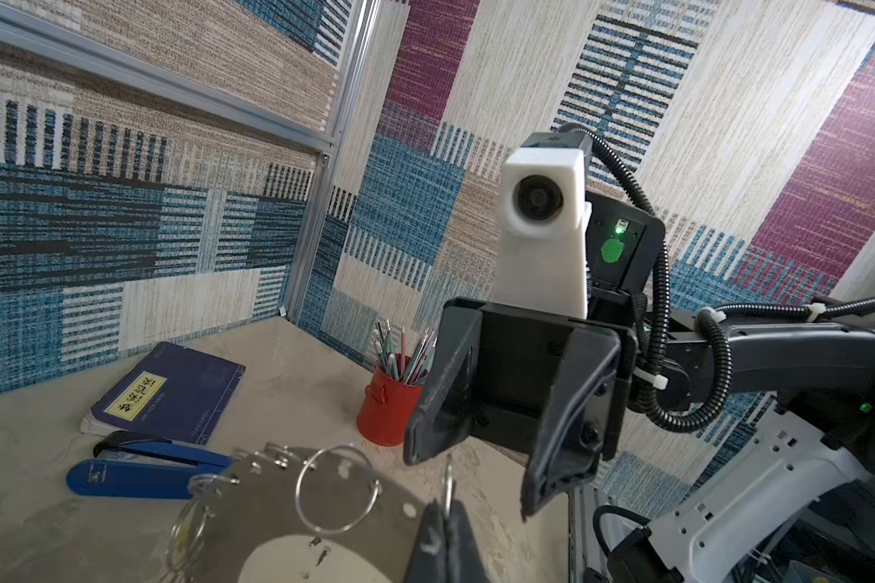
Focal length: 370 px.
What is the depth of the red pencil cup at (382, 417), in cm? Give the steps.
Real span ~ 11.3 cm
Opposite edges: (373, 443), (397, 380)
Span in the image = sqrt((397 - 373)**2 + (443 - 380)**2) = 67 px
Distance = focal length * real span / span in the image = 370 * 11.3 / 67 = 62.4 cm
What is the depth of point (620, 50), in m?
0.60
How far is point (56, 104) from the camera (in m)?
0.40
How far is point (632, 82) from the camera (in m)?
0.60
